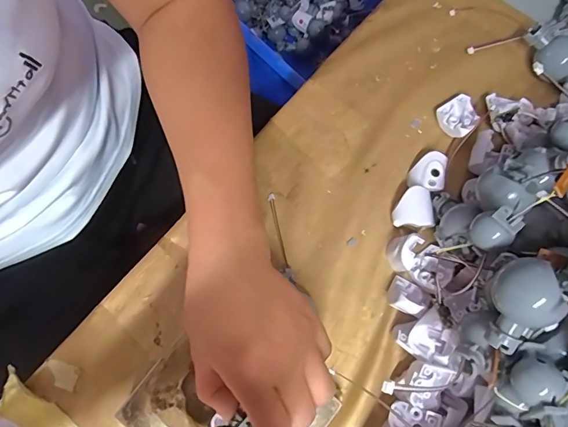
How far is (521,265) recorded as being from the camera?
227mm

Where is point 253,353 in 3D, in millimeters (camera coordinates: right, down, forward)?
(-16, 75, 225)

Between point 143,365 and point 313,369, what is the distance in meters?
0.141

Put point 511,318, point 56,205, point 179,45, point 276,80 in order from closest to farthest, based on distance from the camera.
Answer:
1. point 511,318
2. point 179,45
3. point 56,205
4. point 276,80

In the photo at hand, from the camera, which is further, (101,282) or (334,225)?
(101,282)

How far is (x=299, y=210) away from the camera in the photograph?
33.5 cm

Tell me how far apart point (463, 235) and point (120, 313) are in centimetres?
25.6

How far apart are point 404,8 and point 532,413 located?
336 mm

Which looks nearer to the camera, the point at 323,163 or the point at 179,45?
the point at 179,45

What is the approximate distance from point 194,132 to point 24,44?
9.8 centimetres

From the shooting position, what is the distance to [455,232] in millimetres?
293

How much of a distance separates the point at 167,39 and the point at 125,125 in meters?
0.141

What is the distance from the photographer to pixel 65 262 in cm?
39.9

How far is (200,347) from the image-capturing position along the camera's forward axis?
0.782 feet

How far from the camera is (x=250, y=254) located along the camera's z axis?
249 millimetres

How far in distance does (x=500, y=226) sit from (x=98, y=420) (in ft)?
0.978

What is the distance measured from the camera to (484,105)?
363mm

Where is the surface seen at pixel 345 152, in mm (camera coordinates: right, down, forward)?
(50, -50, 348)

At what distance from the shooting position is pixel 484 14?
14.90 inches

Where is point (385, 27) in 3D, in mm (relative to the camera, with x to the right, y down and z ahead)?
(91, -167, 379)

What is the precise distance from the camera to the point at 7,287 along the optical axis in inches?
14.96

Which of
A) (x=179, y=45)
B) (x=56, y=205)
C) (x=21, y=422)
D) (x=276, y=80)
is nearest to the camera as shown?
(x=179, y=45)

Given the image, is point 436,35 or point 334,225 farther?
point 436,35
